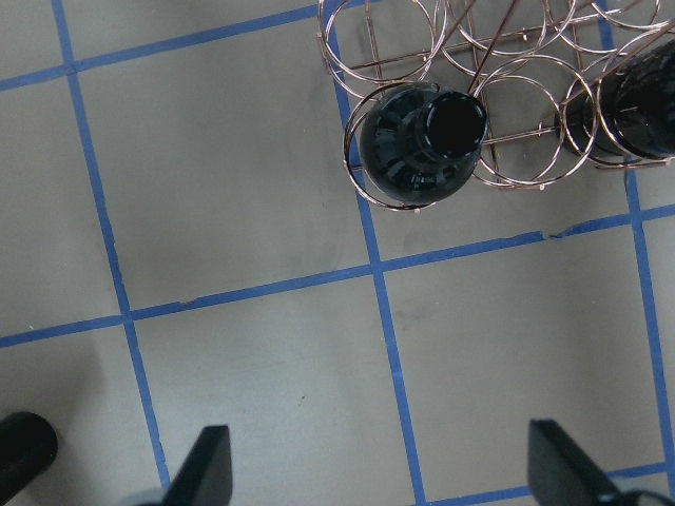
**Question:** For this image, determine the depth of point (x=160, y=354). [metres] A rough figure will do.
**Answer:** 0.47 m

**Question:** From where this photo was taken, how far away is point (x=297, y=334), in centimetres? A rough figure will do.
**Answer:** 46 cm

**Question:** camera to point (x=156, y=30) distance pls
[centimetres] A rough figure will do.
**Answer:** 44 cm

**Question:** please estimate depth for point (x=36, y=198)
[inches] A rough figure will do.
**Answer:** 18 in

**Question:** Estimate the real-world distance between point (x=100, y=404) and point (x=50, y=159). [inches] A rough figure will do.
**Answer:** 10 in

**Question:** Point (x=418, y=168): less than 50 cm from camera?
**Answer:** Yes

